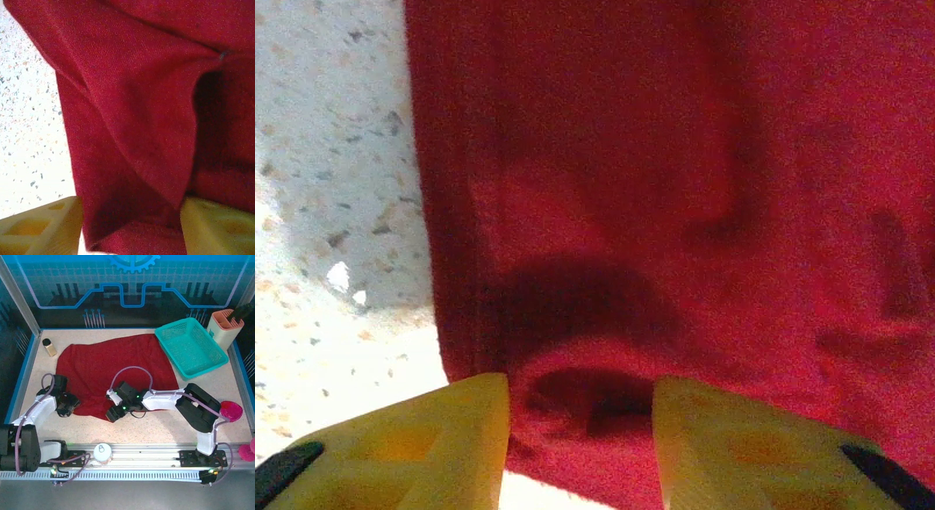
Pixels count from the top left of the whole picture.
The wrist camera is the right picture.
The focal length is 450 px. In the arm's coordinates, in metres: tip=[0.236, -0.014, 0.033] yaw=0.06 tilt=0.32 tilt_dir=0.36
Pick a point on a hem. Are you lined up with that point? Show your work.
Hem: at (586, 396)
Spot straight below the gripper: (563, 363)
Offset right in the image ≈ 0.005 m
Offset up in the image ≈ -0.011 m
Image right, in the arm's axes = (cos(yaw), sin(yaw)) = (cos(0.06), sin(0.06)) = (0.998, 0.060)
Image up, in the arm's axes = (-sin(yaw), cos(yaw)) = (-0.060, 0.998)
Move = offset right × image right + offset up × image up = 0.005 × (0.998, 0.060) + (-0.011) × (-0.060, 0.998) = (0.006, -0.011) m
New position = tip + move = (0.236, -0.014) + (0.006, -0.011) = (0.242, -0.025) m
Distance to move = √(0.006² + (-0.011)²) = 0.013 m
Lined up (within 0.02 m)? 0.013 < 0.02, so yes
